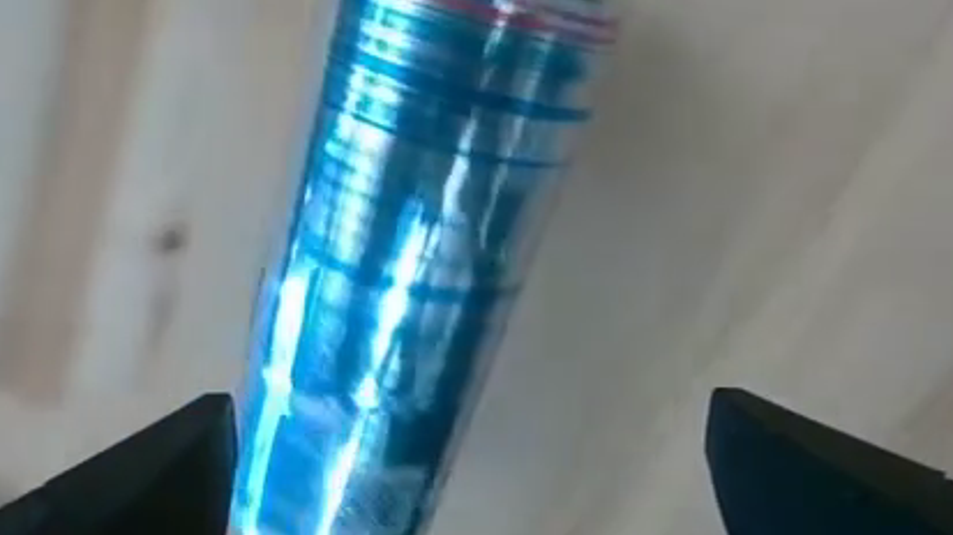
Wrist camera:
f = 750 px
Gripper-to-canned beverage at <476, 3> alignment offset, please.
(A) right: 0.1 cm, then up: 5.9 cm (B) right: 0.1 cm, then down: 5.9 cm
(A) right: 0.1 cm, then up: 5.9 cm
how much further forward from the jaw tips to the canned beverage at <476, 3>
2.0 cm
